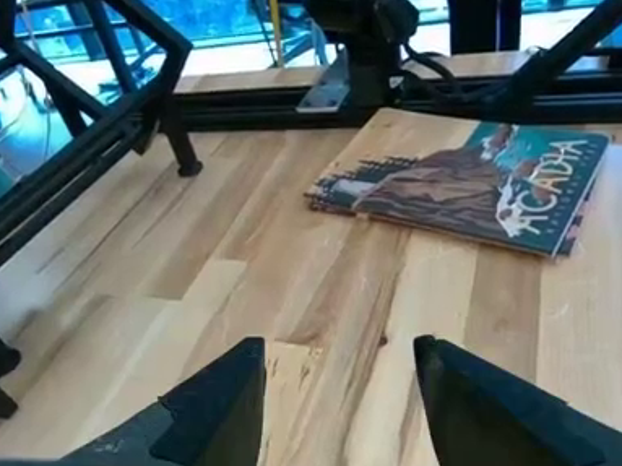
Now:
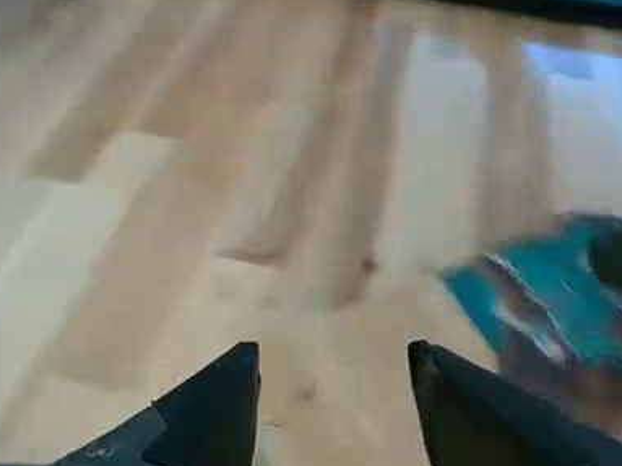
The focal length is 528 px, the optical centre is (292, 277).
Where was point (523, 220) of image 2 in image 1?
[512, 295]
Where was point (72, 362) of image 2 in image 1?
hidden
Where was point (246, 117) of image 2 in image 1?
[297, 240]
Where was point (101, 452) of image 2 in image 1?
on the gripper
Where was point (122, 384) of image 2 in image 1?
hidden
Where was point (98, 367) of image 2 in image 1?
hidden
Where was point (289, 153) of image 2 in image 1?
[328, 263]
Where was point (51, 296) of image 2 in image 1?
[158, 378]
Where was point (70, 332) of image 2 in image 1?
hidden
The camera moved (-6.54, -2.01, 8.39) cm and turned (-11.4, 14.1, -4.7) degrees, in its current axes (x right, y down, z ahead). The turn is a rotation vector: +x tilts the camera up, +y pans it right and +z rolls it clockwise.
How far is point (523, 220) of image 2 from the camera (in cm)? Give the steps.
In image 1: (512, 295)
Lens distortion: small
Without the rotation = (512, 295) rotated by (11.4, -14.1, 4.7) degrees = (374, 203)
Shift in x = 374 - 523 = -149 px
Pixels from centre = 374 - 292 = 82 px
Depth = (focal length * move right - pixels from centre * move ahead) / shift = (528 * (-6.54) - 82 * 8.39) / (-149) = (-3453.12 - 687.98) / (-149) = -4141.1 / (-149) = 27.8 cm
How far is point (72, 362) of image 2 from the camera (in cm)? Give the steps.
In image 1: hidden, so can't triangulate
Depth by eye: about 22.8 cm
